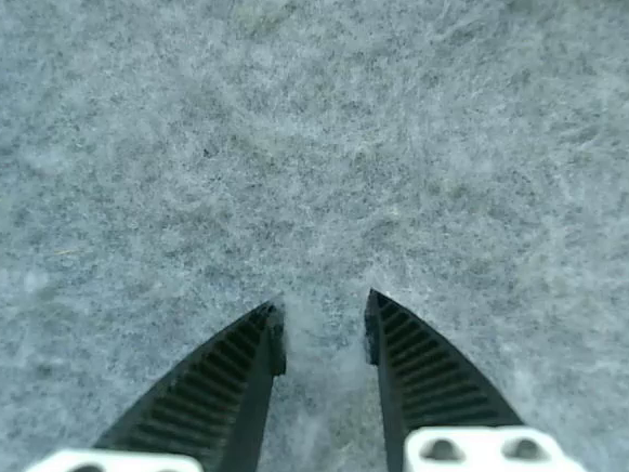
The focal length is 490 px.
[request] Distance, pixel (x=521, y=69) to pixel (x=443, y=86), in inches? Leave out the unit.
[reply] 0.8
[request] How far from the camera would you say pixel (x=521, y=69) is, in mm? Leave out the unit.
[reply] 133
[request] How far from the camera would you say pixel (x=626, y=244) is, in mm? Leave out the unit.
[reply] 126
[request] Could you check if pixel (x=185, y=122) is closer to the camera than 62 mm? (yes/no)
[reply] No.
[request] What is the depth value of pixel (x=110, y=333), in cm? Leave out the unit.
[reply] 13.1
